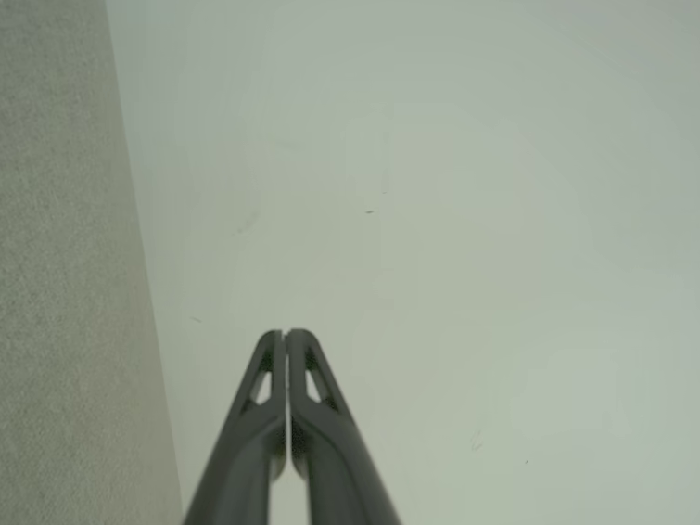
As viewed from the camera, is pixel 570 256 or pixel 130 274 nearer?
pixel 130 274

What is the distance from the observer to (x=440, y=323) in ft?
2.110

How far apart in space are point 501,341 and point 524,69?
35.1cm

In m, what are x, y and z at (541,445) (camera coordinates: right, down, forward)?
(0.295, 0.286, 0.757)

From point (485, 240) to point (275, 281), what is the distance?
0.282 m

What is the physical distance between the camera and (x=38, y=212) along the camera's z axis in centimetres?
19.2

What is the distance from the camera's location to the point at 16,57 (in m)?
0.176

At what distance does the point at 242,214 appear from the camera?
59.1 cm

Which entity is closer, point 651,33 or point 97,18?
point 97,18

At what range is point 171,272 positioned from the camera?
24.54 inches

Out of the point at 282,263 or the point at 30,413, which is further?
the point at 282,263

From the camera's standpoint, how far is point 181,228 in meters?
0.592

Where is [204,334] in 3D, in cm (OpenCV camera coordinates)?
(-22.6, 11.1, 68.2)

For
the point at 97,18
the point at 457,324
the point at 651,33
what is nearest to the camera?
the point at 97,18

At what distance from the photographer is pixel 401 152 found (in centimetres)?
57.4

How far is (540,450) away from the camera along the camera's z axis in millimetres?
758

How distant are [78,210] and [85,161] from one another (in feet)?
0.102

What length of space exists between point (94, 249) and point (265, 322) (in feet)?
1.390

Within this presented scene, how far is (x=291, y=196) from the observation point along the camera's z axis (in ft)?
1.919

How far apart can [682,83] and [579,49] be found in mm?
117

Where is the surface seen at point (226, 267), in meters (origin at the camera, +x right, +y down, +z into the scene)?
(-0.175, 0.007, 0.628)

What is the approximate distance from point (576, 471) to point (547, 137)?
20.33 inches

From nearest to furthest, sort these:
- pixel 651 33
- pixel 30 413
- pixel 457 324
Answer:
pixel 30 413
pixel 651 33
pixel 457 324
